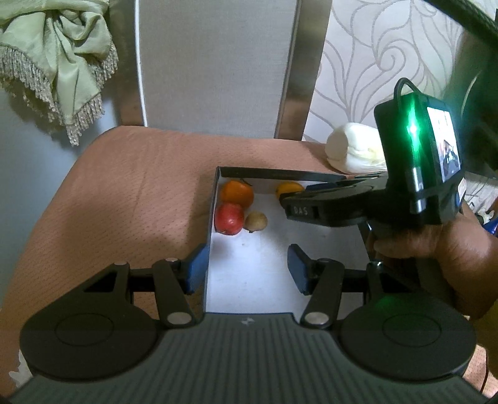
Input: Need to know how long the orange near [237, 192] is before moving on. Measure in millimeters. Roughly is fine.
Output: 38
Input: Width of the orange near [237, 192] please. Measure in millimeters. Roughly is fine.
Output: 26
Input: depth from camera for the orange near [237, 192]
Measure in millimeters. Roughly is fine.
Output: 259
